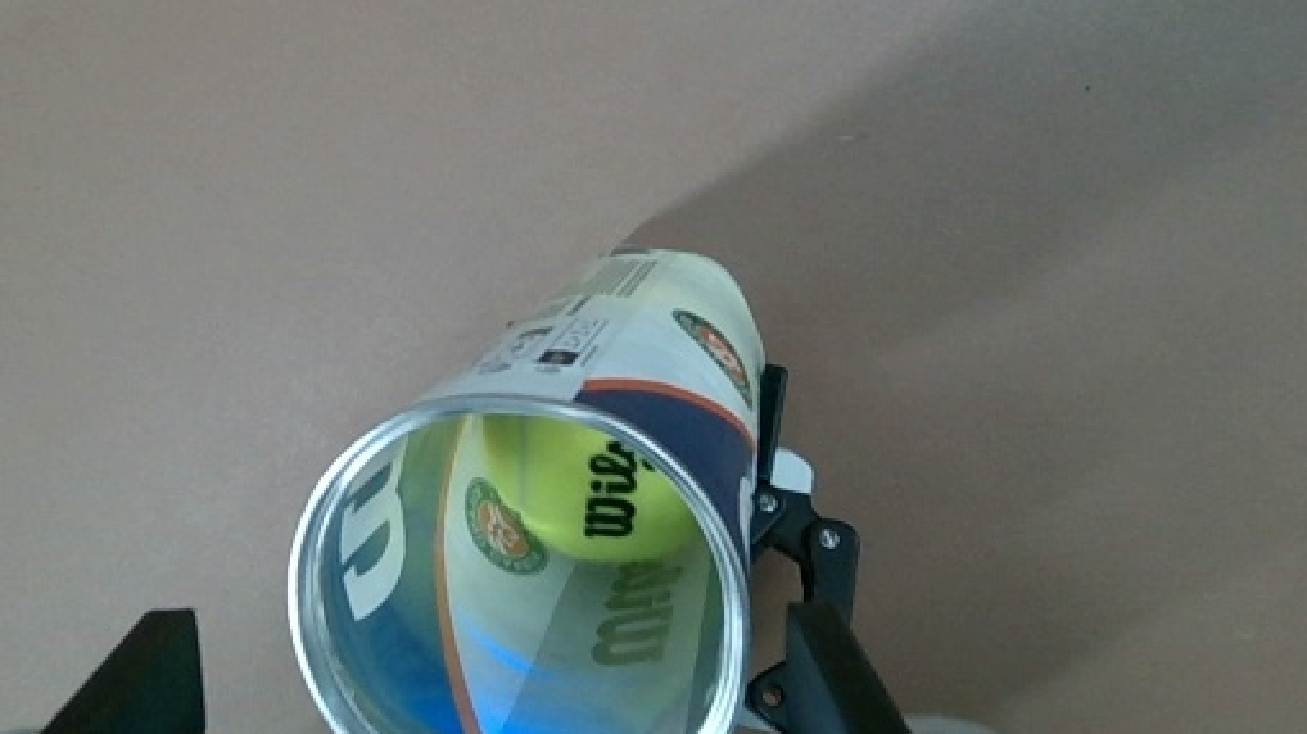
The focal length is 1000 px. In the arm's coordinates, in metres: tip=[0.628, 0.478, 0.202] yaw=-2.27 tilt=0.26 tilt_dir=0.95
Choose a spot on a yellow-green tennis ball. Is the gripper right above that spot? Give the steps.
Yellow-green tennis ball: at (586, 494)
Going straight down, the gripper lands at: (576, 494)
Gap right in the image ≈ 0.002 m
Gap up in the image ≈ 0.001 m
Image right, in the arm's axes = (cos(yaw), sin(yaw)) = (cos(-2.27), sin(-2.27)) = (-0.644, -0.765)
Image up, in the arm's axes = (-sin(yaw), cos(yaw)) = (0.765, -0.644)
Move = gap right * image right + gap up * image up = 0.002 * (-0.644, -0.765) + 0.001 * (0.765, -0.644) = (-0.001, -0.002) m
Goal = tip + move = (0.628, 0.478) + (-0.001, -0.002) = (0.627, 0.476) m
Length of the move = sqrt((-0.001)^2 + (-0.002)^2) = 0.002 m
Lined up (within 0.02 m)? 0.002 < 0.02, so yes
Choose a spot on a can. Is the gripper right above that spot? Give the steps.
Can: at (517, 578)
Going straight down, the gripper lands at: (576, 494)
Gap right in the image ≈ -0.010 m
Gap up in the image ≈ -0.013 m
Image right, in the arm's axes = (cos(yaw), sin(yaw)) = (cos(-2.27), sin(-2.27)) = (-0.644, -0.765)
Image up, in the arm's axes = (-sin(yaw), cos(yaw)) = (0.765, -0.644)
Move = gap right * image right + gap up * image up = -0.010 * (-0.644, -0.765) + (-0.013) * (0.765, -0.644) = (-0.004, 0.016) m
Goal = tip + move = (0.628, 0.478) + (-0.004, 0.016) = (0.624, 0.494) m
Length of the move = sqrt((-0.004)^2 + 0.016^2) = 0.016 m
Lined up (within 0.02 m)? 0.016 < 0.02, so yes
